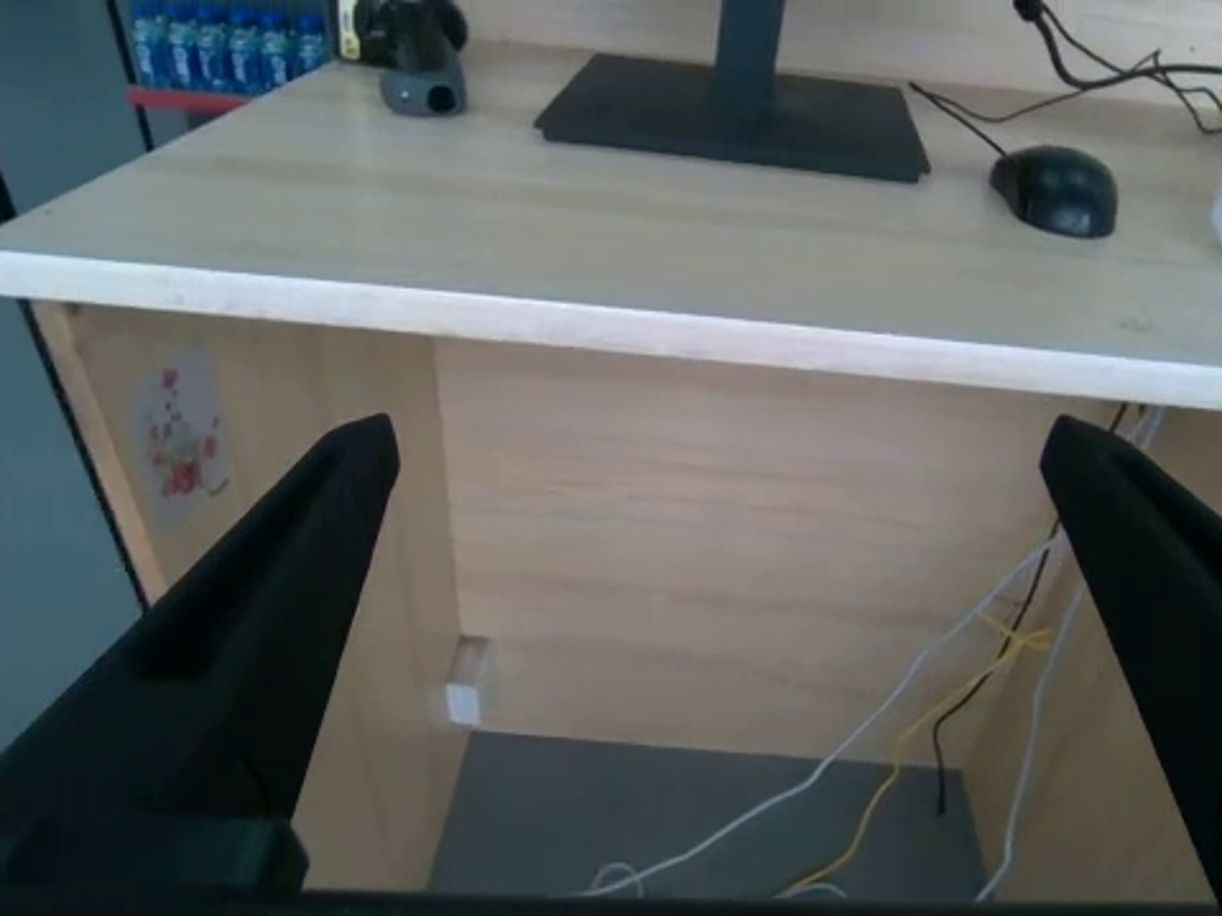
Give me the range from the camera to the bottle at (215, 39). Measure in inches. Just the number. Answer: 53.8
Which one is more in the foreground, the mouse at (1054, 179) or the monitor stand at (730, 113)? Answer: mouse
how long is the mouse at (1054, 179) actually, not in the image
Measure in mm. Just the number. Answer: 66
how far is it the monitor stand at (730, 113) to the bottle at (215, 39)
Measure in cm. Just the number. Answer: 127.2
